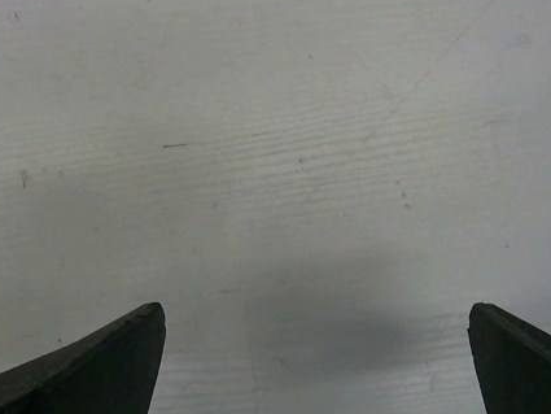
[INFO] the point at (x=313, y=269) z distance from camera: 20.6 cm
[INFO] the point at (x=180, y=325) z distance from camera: 20.9 cm
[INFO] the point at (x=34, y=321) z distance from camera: 21.3 cm
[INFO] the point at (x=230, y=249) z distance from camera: 20.9 cm
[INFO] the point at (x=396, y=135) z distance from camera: 20.6 cm
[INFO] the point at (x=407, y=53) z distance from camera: 20.7 cm
